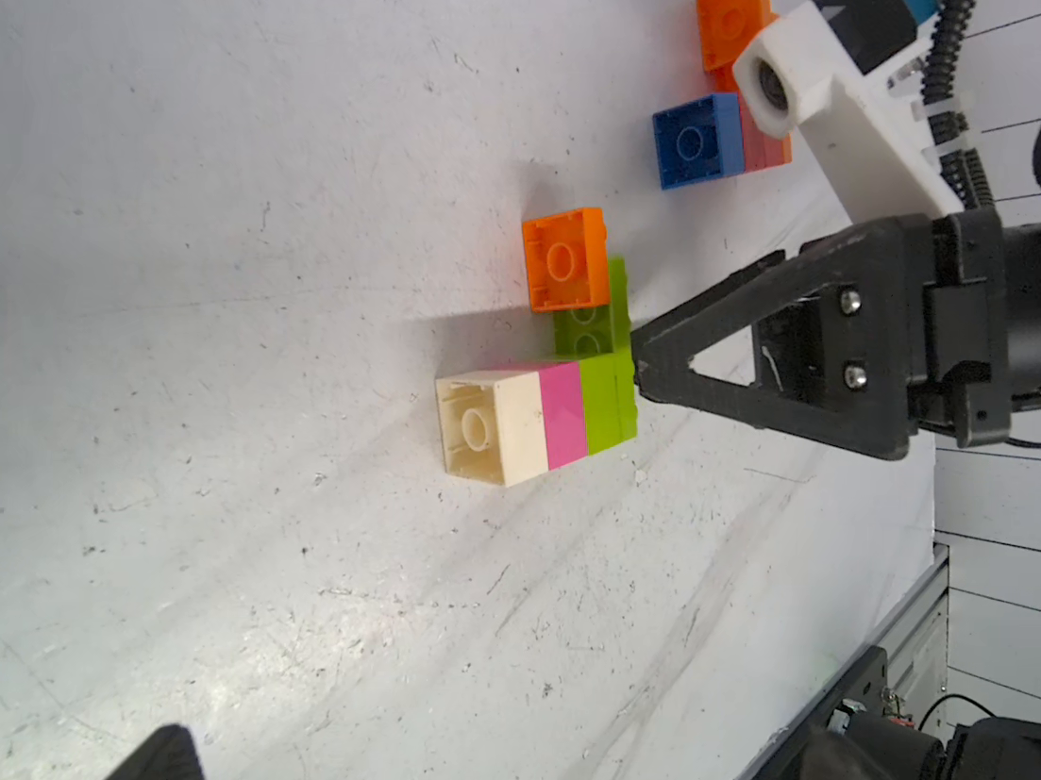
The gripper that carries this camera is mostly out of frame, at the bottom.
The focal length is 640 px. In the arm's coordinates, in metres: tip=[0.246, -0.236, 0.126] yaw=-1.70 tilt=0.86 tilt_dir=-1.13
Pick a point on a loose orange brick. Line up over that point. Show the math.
Loose orange brick: pixel (733, 24)
Going straight down, the gripper lands at: (230, 585)
Offset right in the image: about 0.225 m
Offset up in the image: about 0.206 m
Image right, in the arm's axes = (cos(yaw), sin(yaw)) = (cos(-1.70), sin(-1.70)) = (-0.129, -0.992)
Image up, in the arm's axes = (-sin(yaw), cos(yaw)) = (0.992, -0.129)
Move = offset right * image right + offset up * image up = 0.225 * (-0.129, -0.992) + 0.206 * (0.992, -0.129) = (0.175, -0.250) m
Goal = tip + move = (0.246, -0.236) + (0.175, -0.250) = (0.421, -0.486) m
Length of the move = sqrt(0.175^2 + (-0.250)^2) = 0.305 m
Already lined up (within 0.02 m)? 0.305 >= 0.02, so no
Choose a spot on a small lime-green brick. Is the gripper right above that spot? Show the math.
Small lime-green brick: pixel (608, 410)
Going straight down, the gripper lands at: (230, 585)
Offset right in the image: about 0.117 m
Offset up in the image: about 0.040 m
Image right, in the arm's axes = (cos(yaw), sin(yaw)) = (cos(-1.70), sin(-1.70)) = (-0.129, -0.992)
Image up, in the arm's axes = (-sin(yaw), cos(yaw)) = (0.992, -0.129)
Move = offset right * image right + offset up * image up = 0.117 * (-0.129, -0.992) + 0.040 * (0.992, -0.129) = (0.025, -0.121) m
Goal = tip + move = (0.246, -0.236) + (0.025, -0.121) = (0.271, -0.357) m
Length of the move = sqrt(0.025^2 + (-0.121)^2) = 0.124 m
Lined up (within 0.02 m)? 0.124 >= 0.02, so no
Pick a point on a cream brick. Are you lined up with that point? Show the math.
Cream brick: pixel (493, 425)
Going straight down, the gripper lands at: (230, 585)
Offset right in the image: about 0.068 m
Offset up in the image: about 0.038 m
Image right, in the arm's axes = (cos(yaw), sin(yaw)) = (cos(-1.70), sin(-1.70)) = (-0.129, -0.992)
Image up, in the arm's axes = (-sin(yaw), cos(yaw)) = (0.992, -0.129)
Move = offset right * image right + offset up * image up = 0.068 * (-0.129, -0.992) + 0.038 * (0.992, -0.129) = (0.029, -0.072) m
Goal = tip + move = (0.246, -0.236) + (0.029, -0.072) = (0.275, -0.308) m
Length of the move = sqrt(0.029^2 + (-0.072)^2) = 0.078 m
Lined up (within 0.02 m)? 0.078 >= 0.02, so no
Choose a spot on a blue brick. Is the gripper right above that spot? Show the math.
Blue brick: pixel (698, 140)
Going straight down, the gripper lands at: (230, 585)
Offset right in the image: about 0.201 m
Offset up in the image: about 0.151 m
Image right, in the arm's axes = (cos(yaw), sin(yaw)) = (cos(-1.70), sin(-1.70)) = (-0.129, -0.992)
Image up, in the arm's axes = (-sin(yaw), cos(yaw)) = (0.992, -0.129)
Move = offset right * image right + offset up * image up = 0.201 * (-0.129, -0.992) + 0.151 * (0.992, -0.129) = (0.124, -0.219) m
Goal = tip + move = (0.246, -0.236) + (0.124, -0.219) = (0.370, -0.455) m
Length of the move = sqrt(0.124^2 + (-0.219)^2) = 0.252 m
Lined up (within 0.02 m)? 0.252 >= 0.02, so no
